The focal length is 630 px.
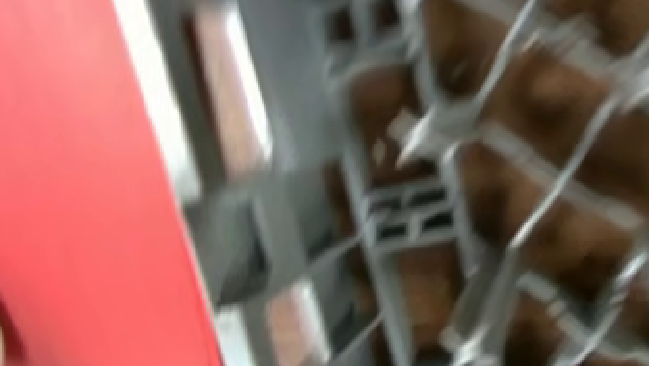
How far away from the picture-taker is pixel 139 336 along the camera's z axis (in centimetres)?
29.7

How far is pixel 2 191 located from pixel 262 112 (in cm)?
16.0

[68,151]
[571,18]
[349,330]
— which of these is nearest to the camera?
[571,18]

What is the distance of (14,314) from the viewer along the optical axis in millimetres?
324

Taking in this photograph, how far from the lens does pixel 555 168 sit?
209 millimetres

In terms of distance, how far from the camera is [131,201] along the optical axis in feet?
0.937

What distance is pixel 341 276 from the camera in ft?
0.802

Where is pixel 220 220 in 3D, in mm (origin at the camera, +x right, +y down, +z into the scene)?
(-32, 12, 208)

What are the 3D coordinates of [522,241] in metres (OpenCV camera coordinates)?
(0.072, 0.021, 0.217)

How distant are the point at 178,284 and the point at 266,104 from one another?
0.341 feet

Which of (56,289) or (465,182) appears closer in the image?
(465,182)

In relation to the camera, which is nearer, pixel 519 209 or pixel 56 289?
pixel 519 209

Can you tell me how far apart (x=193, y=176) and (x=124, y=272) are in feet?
0.381

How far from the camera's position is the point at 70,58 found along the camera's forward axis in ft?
0.936

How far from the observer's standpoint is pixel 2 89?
302 mm

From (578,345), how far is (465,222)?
0.200 ft

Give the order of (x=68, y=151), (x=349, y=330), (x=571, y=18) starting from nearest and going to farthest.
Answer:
(x=571, y=18) → (x=349, y=330) → (x=68, y=151)

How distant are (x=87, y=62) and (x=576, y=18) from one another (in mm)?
199

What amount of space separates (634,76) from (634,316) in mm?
83

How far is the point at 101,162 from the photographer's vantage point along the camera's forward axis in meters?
0.289

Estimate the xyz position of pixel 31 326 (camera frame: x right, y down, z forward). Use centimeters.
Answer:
(-13.9, 7.0, 32.1)

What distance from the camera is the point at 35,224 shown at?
308mm

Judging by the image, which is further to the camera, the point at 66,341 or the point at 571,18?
the point at 66,341
